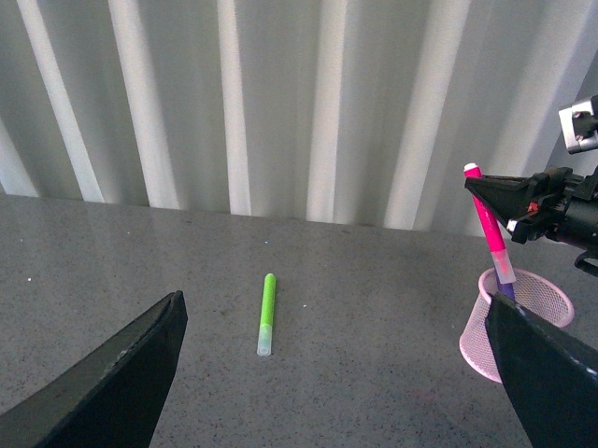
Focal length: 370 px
distance from fingertips to the lime-green marker (inches)? Round it. Number only.
14
distance from fingertips to the pink pen (inches)? Round it. Number only.
14
